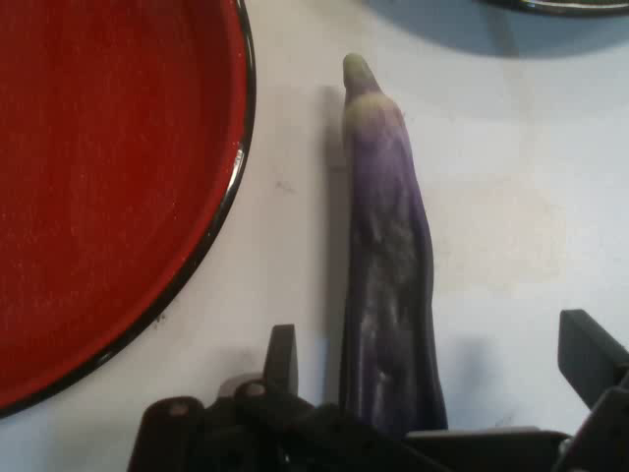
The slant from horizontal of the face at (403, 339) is 3°.
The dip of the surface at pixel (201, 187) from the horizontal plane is 60°.
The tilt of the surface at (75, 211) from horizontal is 1°.
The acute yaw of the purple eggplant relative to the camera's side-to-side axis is 88°.
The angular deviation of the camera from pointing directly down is 11°.
